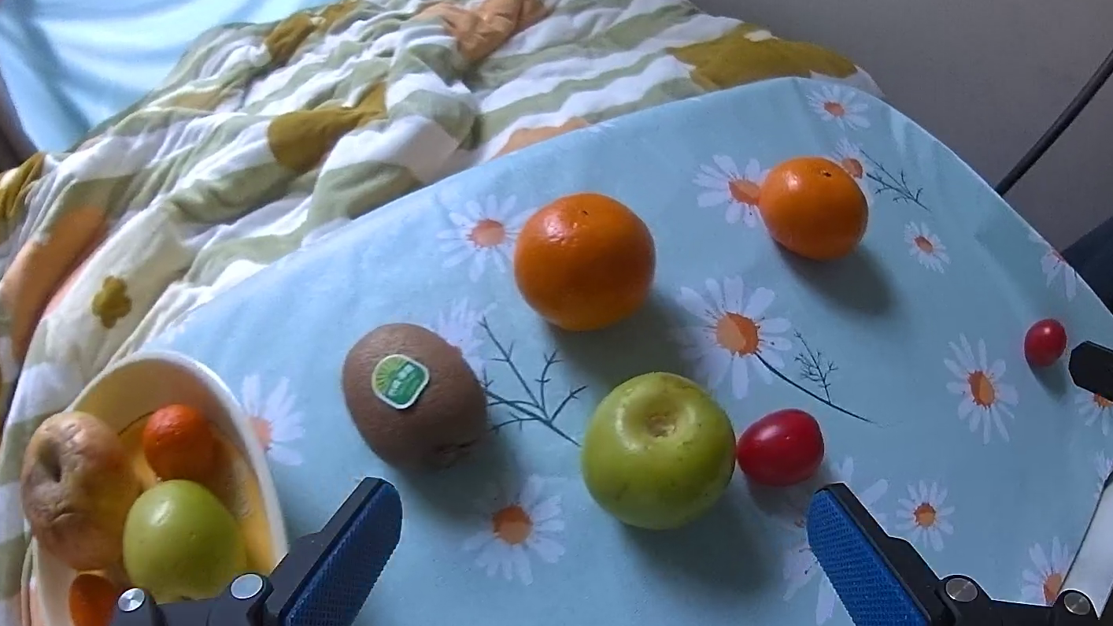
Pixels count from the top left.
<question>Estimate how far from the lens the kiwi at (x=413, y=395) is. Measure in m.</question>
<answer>0.16 metres</answer>
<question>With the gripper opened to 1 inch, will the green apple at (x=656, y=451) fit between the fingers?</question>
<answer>no</answer>
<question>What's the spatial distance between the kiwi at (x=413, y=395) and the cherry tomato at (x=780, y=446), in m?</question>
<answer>0.13 metres</answer>
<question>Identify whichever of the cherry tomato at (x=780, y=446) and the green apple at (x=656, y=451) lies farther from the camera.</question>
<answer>the cherry tomato</answer>
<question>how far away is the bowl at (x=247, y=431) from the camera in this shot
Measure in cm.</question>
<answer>14 centimetres</answer>
